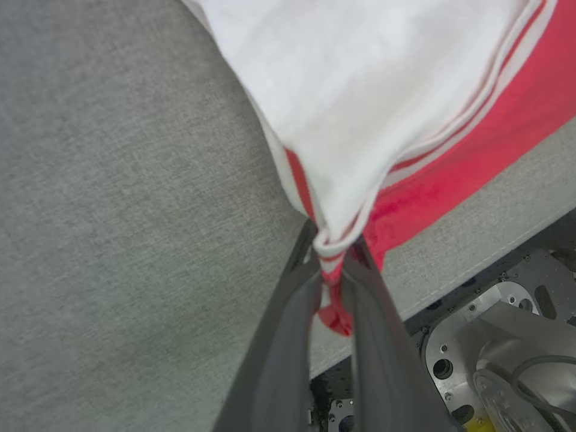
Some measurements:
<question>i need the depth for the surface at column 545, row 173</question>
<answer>Estimated at 138 millimeters.</answer>
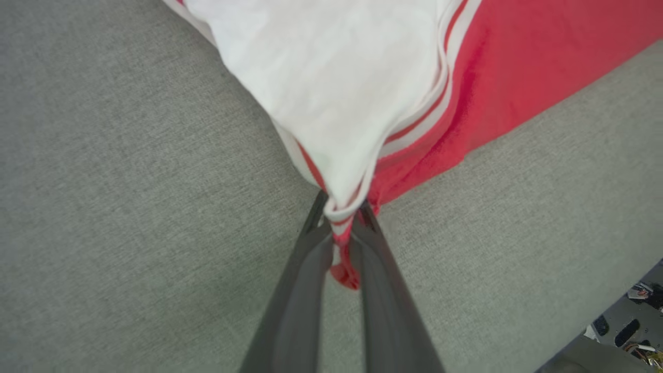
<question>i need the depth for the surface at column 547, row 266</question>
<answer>Estimated at 145 millimeters.</answer>
